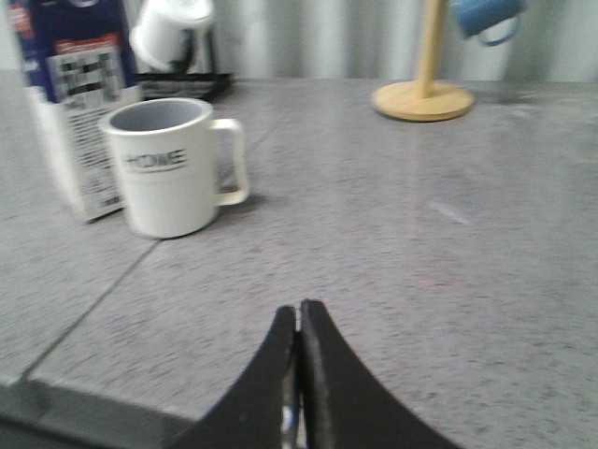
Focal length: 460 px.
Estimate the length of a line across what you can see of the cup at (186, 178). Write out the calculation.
True size: about 11.6 cm
Endpoints: (163, 98), (200, 228)
Size in the image = sqrt((200 - 163)^2 + (228 - 98)^2) = 135 px
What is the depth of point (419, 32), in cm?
70.3
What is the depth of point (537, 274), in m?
0.312
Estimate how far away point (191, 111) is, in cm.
38.6
